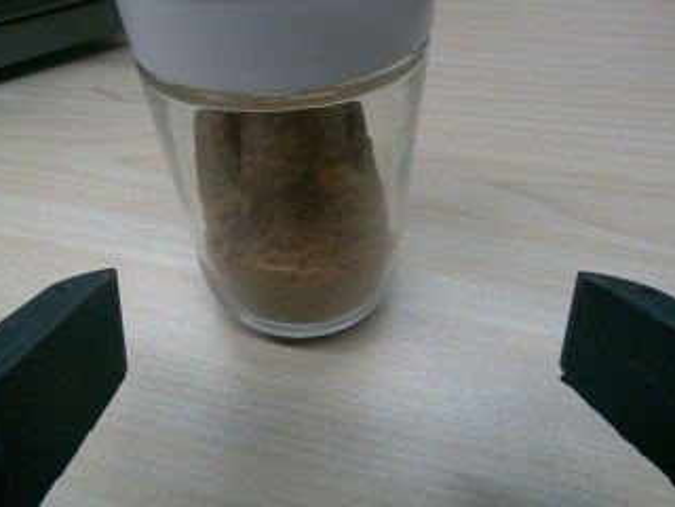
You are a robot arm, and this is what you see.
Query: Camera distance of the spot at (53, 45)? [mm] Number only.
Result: 243
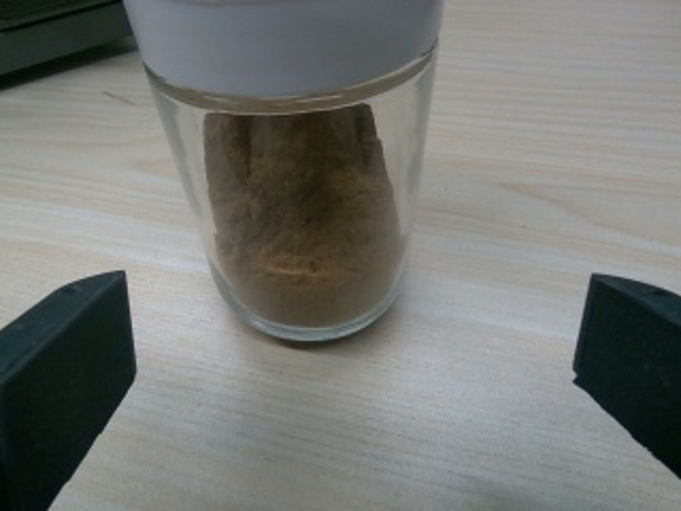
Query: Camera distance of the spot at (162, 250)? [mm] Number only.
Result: 155
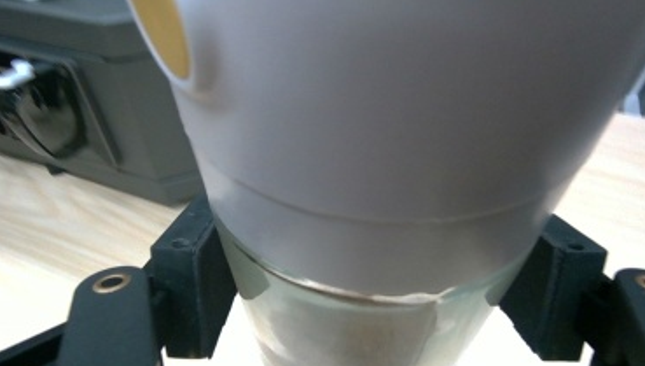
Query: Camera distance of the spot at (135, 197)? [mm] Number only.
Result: 276
